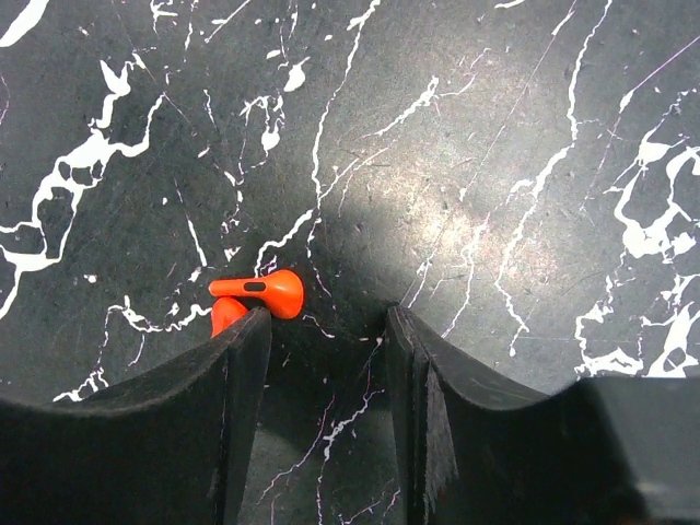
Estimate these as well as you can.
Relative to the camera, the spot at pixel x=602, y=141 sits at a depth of 146mm.
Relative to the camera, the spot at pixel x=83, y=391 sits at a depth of 158mm.
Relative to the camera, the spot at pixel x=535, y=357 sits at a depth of 153mm.
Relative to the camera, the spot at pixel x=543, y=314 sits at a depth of 152mm.
